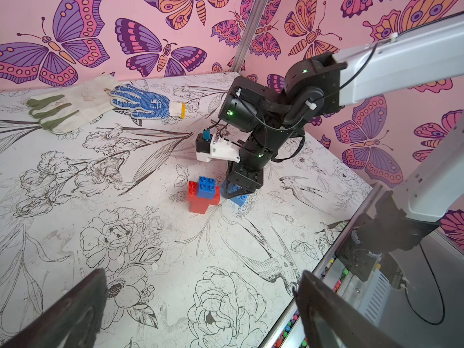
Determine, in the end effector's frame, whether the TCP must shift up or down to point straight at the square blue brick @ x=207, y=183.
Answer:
down
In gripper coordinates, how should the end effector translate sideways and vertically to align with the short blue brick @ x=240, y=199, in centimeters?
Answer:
8.3 right, 16.9 down
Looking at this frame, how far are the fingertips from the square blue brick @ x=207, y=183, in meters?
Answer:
0.275
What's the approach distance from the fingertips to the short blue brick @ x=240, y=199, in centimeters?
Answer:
30.5
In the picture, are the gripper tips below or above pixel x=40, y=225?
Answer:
below
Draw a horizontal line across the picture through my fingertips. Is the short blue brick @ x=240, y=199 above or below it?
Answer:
above
